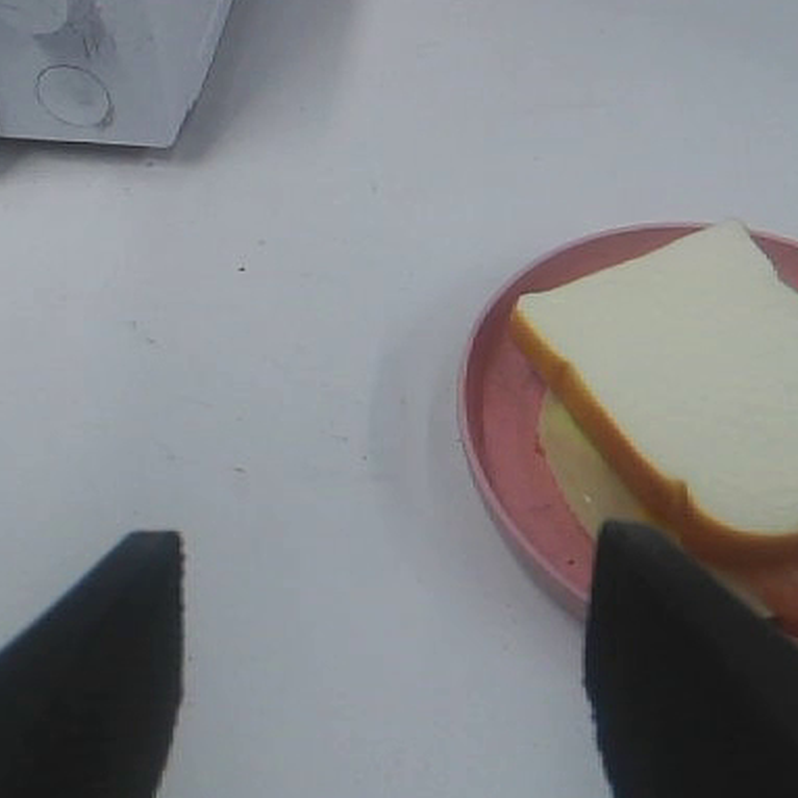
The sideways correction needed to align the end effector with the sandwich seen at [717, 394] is 122 millimetres right.
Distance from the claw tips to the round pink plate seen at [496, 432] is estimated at 296 millimetres.
